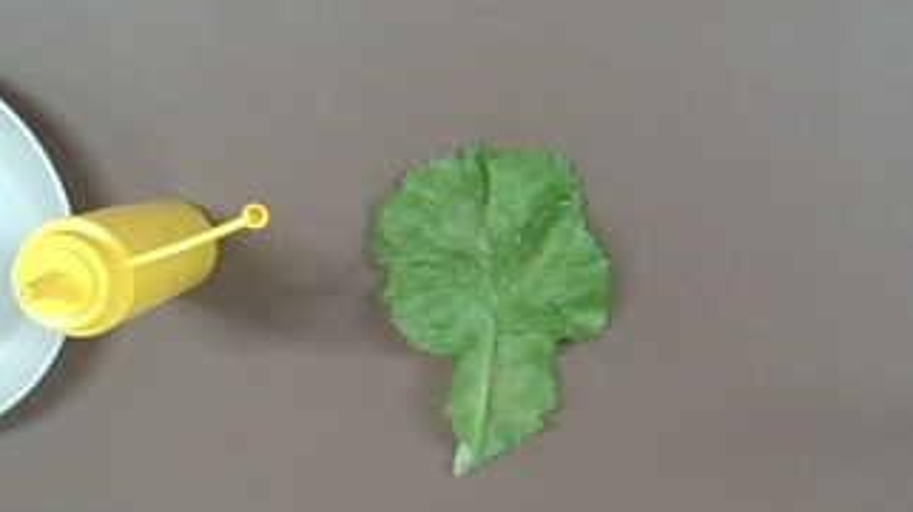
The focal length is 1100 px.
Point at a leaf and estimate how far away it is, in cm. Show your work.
Location: (493, 265)
Endpoints: (447, 157), (550, 406)
Size in the image = sqrt((550 - 447)^2 + (406 - 157)^2) = 269 px
Real size: about 13.8 cm
Depth = focal length * real size / size in the image = 1100 * 13.8 / 269 = 56.4 cm
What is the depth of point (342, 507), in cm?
60.3
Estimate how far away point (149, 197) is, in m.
0.564
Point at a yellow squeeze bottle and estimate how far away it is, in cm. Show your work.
Location: (89, 271)
Endpoints: (18, 296), (266, 214)
Size in the image = sqrt((266 - 18)^2 + (296 - 214)^2) = 261 px
Real size: about 9.9 cm
Depth = focal length * real size / size in the image = 1100 * 9.9 / 261 = 41.7 cm
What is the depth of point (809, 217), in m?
0.567
